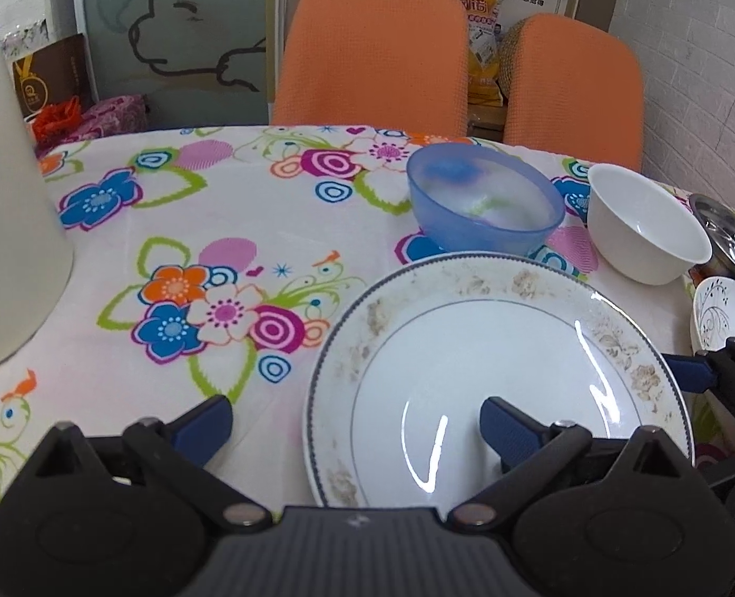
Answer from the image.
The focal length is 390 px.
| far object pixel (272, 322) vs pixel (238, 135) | pixel (238, 135) |
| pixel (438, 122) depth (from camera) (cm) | 70.0 |
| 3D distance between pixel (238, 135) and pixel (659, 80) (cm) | 112.5 |
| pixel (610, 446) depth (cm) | 8.4 |
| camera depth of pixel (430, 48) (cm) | 63.5 |
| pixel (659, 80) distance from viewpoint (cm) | 74.2 |
